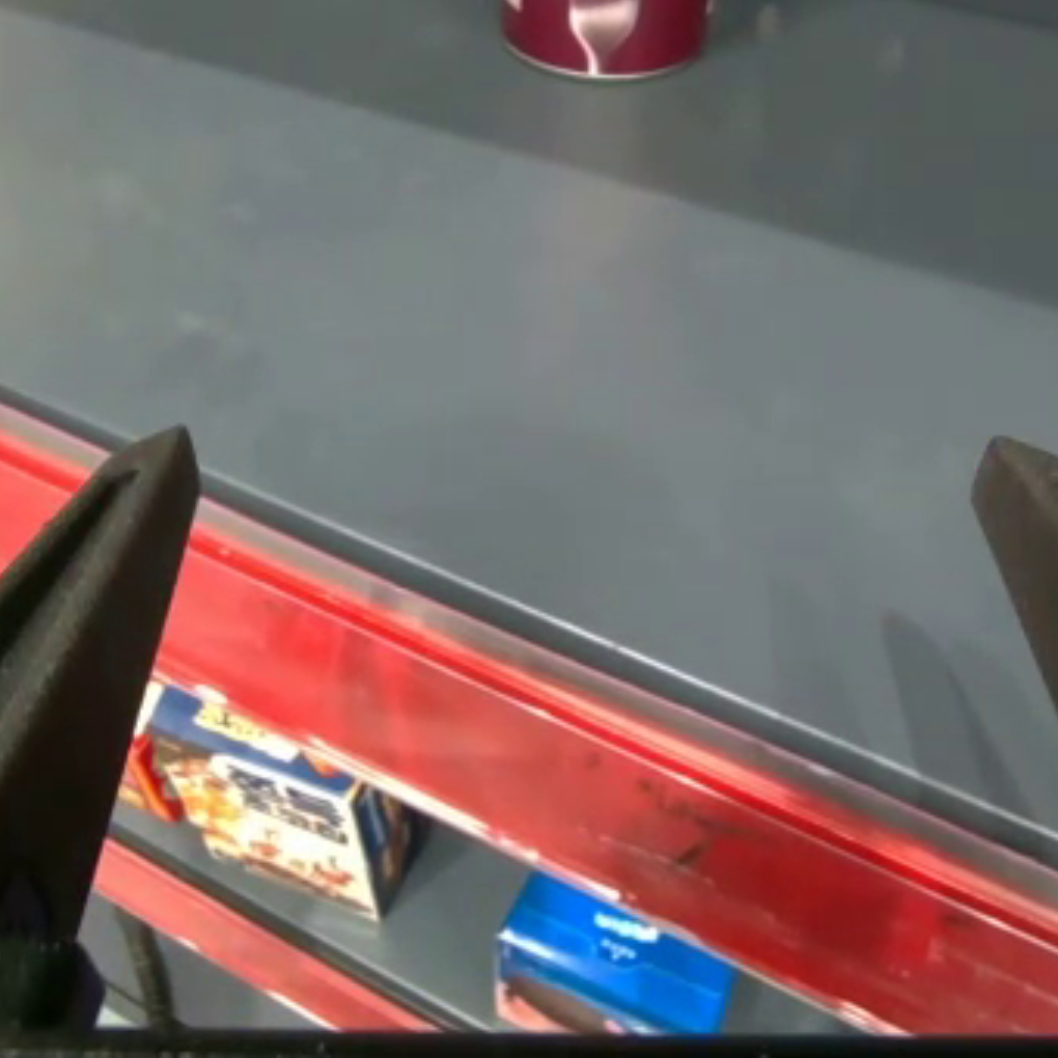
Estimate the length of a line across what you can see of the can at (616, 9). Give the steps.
True size ~ 6.3 cm
Edge pixels: (502, 9), (711, 9)
Apparent size = 711 - 502 = 209 px
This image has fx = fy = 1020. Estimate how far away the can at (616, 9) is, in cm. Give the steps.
Depth = focal length * true size / apparent size = 1020 * 6.3 / 209 = 30.7 cm
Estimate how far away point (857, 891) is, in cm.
16.4
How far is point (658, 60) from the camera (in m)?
0.310
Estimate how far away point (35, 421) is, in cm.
20.1
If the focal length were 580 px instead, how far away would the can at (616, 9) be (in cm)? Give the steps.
Depth = focal length * true size / apparent size = 580 * 6.3 / 209 = 17.5 cm
